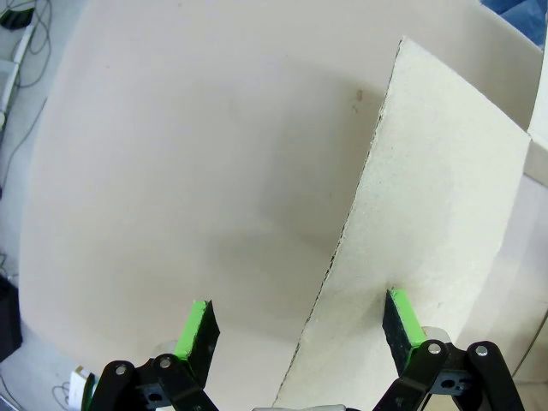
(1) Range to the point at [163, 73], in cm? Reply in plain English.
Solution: Looking through the camera, the point at [163, 73] is about 26.2 centimeters away.
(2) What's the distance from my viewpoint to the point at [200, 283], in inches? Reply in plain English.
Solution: The estimated depth of the point at [200, 283] from the camera is 11.5 inches.
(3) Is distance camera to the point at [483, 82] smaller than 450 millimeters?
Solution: Yes.
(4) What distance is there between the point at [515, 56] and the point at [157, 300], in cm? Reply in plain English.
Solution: The estimated distance from the point at [157, 300] to the point at [515, 56] is 46.5 centimeters.
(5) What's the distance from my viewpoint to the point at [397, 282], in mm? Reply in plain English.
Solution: The distance from the camera to the point at [397, 282] is 144 millimeters.
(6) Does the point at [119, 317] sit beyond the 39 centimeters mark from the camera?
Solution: No.
